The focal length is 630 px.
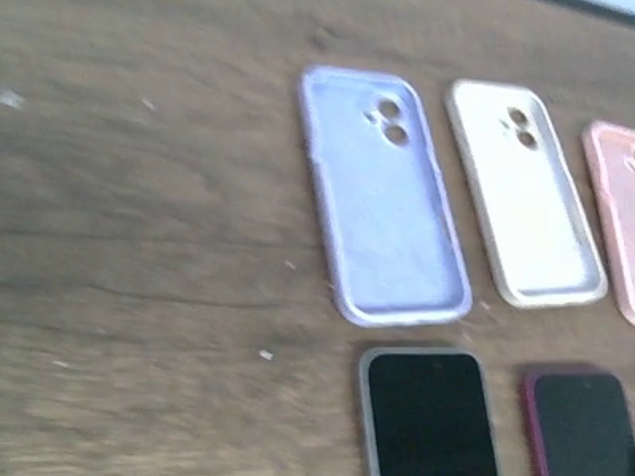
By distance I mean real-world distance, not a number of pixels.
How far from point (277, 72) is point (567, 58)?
255 millimetres

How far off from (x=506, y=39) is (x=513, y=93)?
0.06m

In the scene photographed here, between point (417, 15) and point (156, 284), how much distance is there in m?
0.27

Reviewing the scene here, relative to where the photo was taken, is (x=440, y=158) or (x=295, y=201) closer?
(x=295, y=201)

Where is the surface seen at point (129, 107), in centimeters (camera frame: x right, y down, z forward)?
(-9.3, -6.4, 31.5)

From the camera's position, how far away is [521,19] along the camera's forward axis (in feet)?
1.60

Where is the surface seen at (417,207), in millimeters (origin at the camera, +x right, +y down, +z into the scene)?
(57, -17, 358)

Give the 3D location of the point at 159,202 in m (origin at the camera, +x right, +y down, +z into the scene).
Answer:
(-0.075, -0.016, 0.299)

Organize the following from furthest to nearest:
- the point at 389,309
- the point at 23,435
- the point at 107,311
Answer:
the point at 389,309 → the point at 107,311 → the point at 23,435

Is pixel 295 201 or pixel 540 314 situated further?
pixel 540 314

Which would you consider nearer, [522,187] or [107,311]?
[107,311]

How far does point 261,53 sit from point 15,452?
0.24 meters

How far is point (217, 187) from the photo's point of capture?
0.32 m

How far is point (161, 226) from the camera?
0.29 meters

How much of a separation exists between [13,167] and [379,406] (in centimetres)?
19.9

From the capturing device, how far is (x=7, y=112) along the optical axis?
11.34 inches

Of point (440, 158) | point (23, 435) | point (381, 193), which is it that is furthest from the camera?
point (440, 158)

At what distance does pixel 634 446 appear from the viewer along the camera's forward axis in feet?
1.13

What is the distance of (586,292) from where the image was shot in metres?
0.38

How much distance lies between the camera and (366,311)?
31.4 centimetres

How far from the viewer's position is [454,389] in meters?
0.32

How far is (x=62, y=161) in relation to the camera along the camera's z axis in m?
0.29

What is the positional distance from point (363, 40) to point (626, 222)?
21.9 cm
